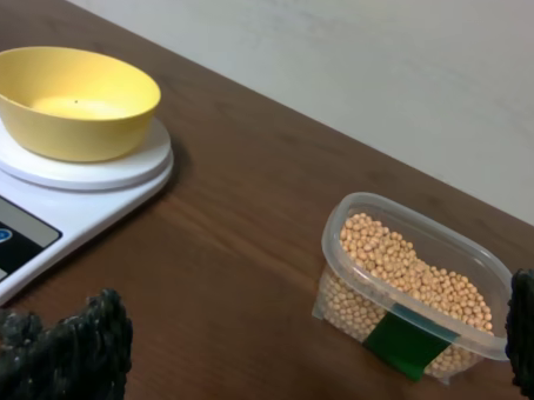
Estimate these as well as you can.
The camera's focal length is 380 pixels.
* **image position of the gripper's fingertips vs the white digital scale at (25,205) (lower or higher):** lower
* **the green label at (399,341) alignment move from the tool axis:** right: 2.5 inches; down: 5.5 inches
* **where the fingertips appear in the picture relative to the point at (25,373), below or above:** above
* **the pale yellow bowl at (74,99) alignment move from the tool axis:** left: 8.3 inches; up: 0.0 inches
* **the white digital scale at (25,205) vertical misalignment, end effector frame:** down: 1.9 inches
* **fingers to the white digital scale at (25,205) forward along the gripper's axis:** 6.2 inches
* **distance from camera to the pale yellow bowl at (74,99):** 13.3 inches
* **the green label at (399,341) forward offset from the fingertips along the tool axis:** 5.0 inches
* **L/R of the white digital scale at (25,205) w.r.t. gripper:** left
